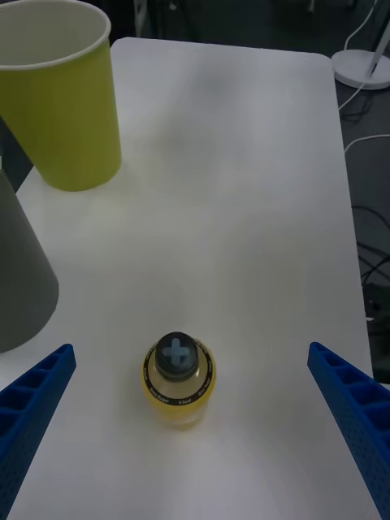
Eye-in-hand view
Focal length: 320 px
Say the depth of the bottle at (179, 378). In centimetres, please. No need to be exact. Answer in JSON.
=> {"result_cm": 22}
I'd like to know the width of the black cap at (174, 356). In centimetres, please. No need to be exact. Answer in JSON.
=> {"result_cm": 3}
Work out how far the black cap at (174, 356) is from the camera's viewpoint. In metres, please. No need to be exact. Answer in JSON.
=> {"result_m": 0.22}
